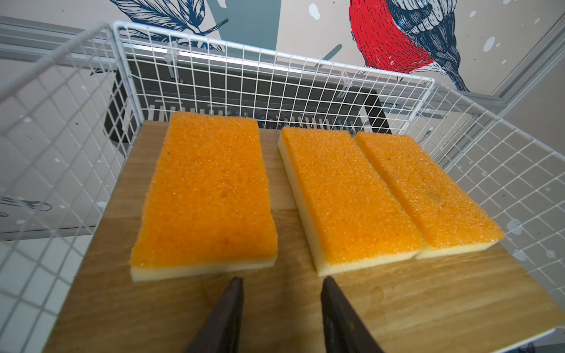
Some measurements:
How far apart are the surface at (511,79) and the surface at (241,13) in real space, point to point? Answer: 62.7 cm
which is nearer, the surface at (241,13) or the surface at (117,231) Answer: the surface at (117,231)
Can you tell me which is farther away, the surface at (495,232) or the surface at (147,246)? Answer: the surface at (495,232)
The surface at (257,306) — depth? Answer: 10.0 cm
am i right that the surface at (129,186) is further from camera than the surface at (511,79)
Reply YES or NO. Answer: NO
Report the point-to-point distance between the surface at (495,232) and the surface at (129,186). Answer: 25.6 cm
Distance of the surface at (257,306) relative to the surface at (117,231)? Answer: 8.6 cm
